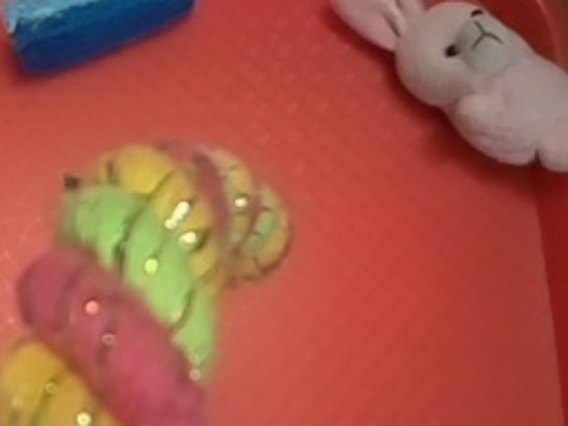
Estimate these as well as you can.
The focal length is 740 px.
Tell me the distance from the viewpoint to the point at (123, 118). [inches] Number only. Answer: 11.1
How far is the point at (482, 163) from the point at (123, 118), in inches? Number only. Answer: 5.6
Let me know the depth of the point at (309, 205). [inches] Number only. Answer: 11.5
